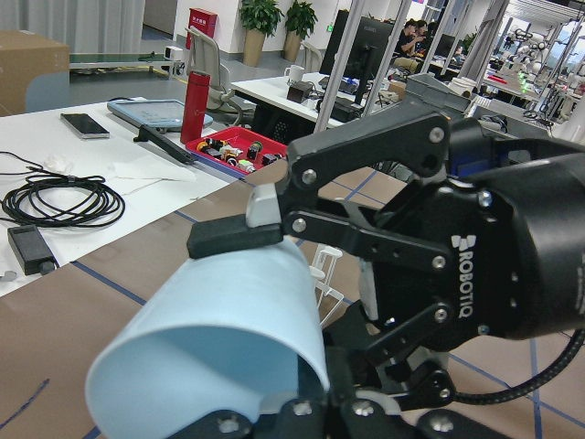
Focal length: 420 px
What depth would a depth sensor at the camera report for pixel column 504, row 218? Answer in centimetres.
approx. 16.3cm
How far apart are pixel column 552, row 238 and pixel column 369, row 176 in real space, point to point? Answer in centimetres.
approx. 116.4cm
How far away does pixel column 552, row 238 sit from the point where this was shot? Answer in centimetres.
approx. 15.4cm
